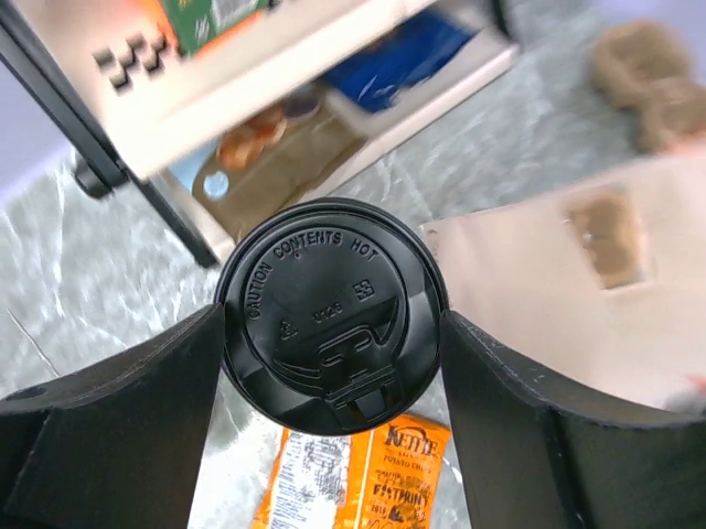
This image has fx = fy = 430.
Which one is closer up, point (323, 18) or point (91, 139)?
=> point (91, 139)
What distance is point (212, 216) from the camera at?
=> 45.6 centimetres
What depth would a depth sensor at the camera report for point (227, 172)?
=> 45.2 centimetres
Say which is nearer to the lens: point (91, 105) or point (195, 330).
=> point (195, 330)
What's the depth of point (117, 367) in this frame?
=> 9.1 centimetres
Measure how far point (195, 330) and point (117, 367) are from each other.
=> 2.9 centimetres
